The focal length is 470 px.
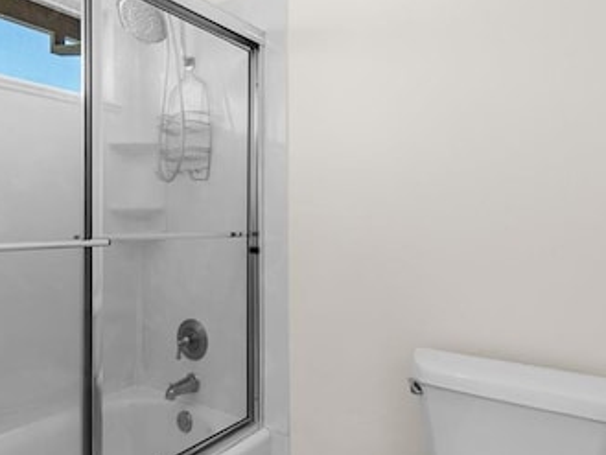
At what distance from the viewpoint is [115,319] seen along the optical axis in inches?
56.1

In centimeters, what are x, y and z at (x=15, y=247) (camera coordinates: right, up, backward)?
(-71, -5, -106)

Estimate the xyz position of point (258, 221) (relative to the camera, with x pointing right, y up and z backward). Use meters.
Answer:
(-0.18, 0.02, -1.78)

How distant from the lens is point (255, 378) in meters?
1.77

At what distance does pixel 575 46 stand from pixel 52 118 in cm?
139

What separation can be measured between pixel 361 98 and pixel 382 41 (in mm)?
177

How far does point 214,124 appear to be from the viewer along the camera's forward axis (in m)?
1.74

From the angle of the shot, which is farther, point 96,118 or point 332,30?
point 332,30

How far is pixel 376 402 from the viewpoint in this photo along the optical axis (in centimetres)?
154

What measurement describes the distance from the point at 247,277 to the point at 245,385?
41 centimetres

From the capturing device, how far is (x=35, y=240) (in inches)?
48.2

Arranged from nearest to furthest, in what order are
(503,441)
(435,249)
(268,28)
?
(503,441)
(435,249)
(268,28)

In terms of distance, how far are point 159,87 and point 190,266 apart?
65 cm

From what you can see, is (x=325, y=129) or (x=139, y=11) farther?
(x=325, y=129)

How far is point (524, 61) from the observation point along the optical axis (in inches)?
52.8

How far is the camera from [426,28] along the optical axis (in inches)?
57.2

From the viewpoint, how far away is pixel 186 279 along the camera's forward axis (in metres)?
1.72

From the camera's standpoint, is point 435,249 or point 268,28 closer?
point 435,249

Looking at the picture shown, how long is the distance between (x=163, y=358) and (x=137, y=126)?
2.75 feet

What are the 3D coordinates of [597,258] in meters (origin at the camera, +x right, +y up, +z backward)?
(0.69, -0.08, -1.27)

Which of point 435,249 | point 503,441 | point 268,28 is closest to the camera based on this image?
point 503,441

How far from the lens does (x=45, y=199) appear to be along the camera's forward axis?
1228mm

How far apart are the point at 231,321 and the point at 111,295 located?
50 centimetres
